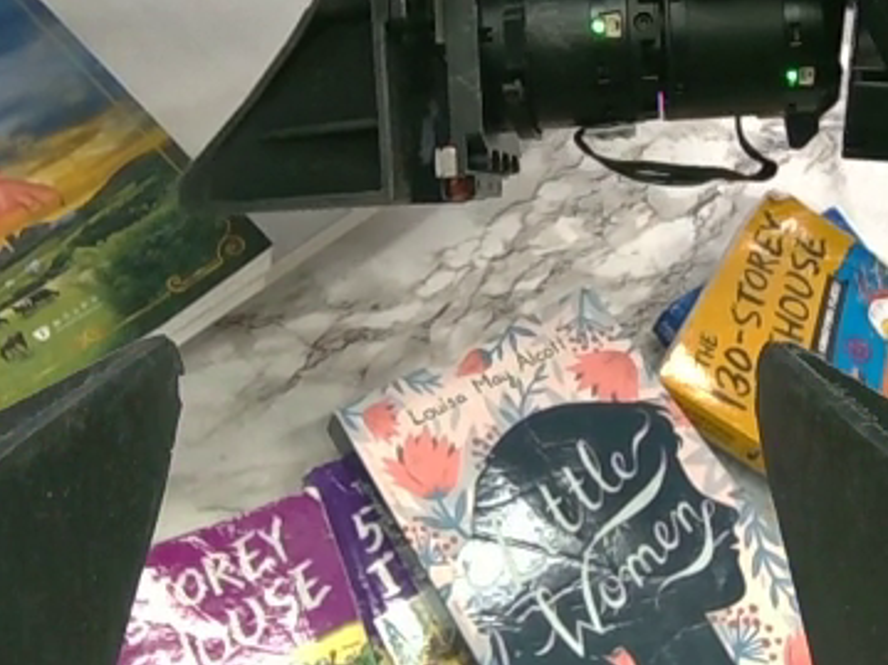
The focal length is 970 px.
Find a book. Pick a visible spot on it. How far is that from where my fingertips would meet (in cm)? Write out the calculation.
Where the fingertips would meet: pixel (466, 365), depth ≈ 14.9 cm
Book: pixel (609, 574), depth ≈ 37.3 cm
Forward = object depth - fingertip depth = 37.3 - 14.9 = 22.4 cm
Right of the fingertips ≈ 4.5 cm
Down from the fingertips ≈ 11.0 cm
Straight-line distance = sqrt(forward^2 + right^2 + down^2) = sqrt(22.4^2 + 4.5^2 + 11.0^2) = 25.4 cm
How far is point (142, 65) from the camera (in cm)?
43.6
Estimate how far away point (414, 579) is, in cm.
37.4
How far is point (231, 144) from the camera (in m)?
0.301
